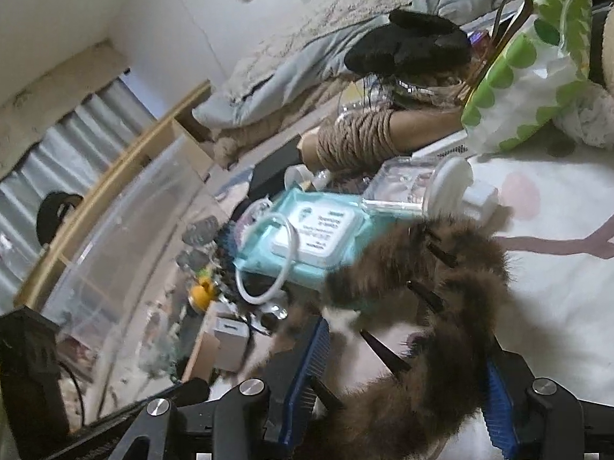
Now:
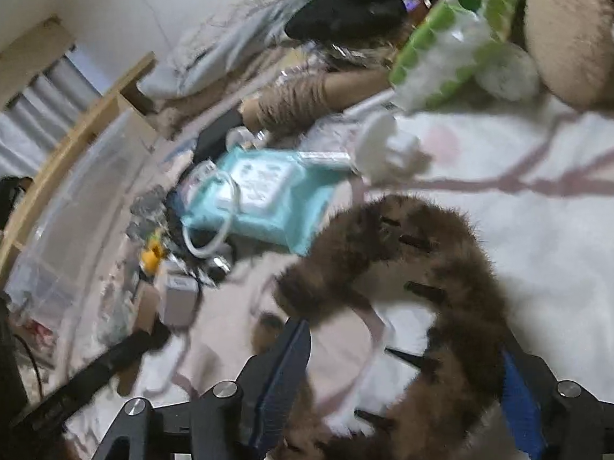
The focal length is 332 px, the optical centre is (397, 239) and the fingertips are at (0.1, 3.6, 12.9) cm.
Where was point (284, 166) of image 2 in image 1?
[347, 212]
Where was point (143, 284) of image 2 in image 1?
[199, 331]
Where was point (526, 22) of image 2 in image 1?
[605, 57]
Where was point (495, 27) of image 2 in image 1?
[578, 63]
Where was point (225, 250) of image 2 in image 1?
[280, 297]
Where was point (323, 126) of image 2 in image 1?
[389, 169]
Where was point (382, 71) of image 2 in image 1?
[453, 111]
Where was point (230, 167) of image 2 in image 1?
[287, 209]
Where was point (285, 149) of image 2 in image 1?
[348, 192]
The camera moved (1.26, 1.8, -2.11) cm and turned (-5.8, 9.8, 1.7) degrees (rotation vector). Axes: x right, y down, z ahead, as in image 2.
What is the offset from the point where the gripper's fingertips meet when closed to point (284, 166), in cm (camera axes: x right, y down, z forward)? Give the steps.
In image 1: (347, 212)
Lens distortion: too large to triangulate
Depth ≈ 27.8 cm
Right of the camera ≈ -10.1 cm
Down from the camera ≈ -6.5 cm
Offset = (right, down, depth) - fingertips = (-10.1, -6.5, 27.8) - (0.1, 3.6, 12.9) = (-10.2, -10.1, 14.9) cm
Between the fingers? no
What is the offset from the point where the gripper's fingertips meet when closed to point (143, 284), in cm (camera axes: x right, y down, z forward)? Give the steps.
In image 1: (199, 331)
Lens distortion: too large to triangulate
Depth ≈ 18.5 cm
Right of the camera ≈ -18.2 cm
Down from the camera ≈ 3.2 cm
Offset = (right, down, depth) - fingertips = (-18.2, 3.2, 18.5) - (0.1, 3.6, 12.9) = (-18.3, -0.4, 5.6) cm
Between the fingers? no
